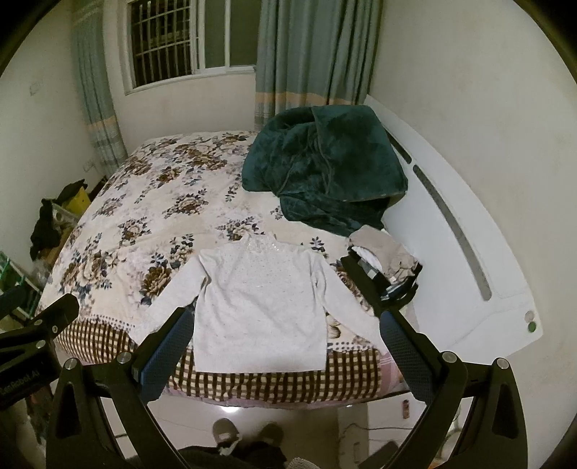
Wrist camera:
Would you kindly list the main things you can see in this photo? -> Bed, floral cover, white long-sleeved top, dark green blanket, curtains, window, folded clothes, black gripper parts, shoes
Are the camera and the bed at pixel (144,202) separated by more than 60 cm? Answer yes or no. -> yes
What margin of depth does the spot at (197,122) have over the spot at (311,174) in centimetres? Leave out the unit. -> 63.8
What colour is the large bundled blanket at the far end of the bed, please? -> The bundled blanket is dark teal green.
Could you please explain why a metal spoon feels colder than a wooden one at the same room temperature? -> Metal conducts heat away from your hand faster than wood does, so it feels colder.
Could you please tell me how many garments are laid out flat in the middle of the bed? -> Just one
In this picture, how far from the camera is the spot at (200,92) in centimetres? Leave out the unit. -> 153.7
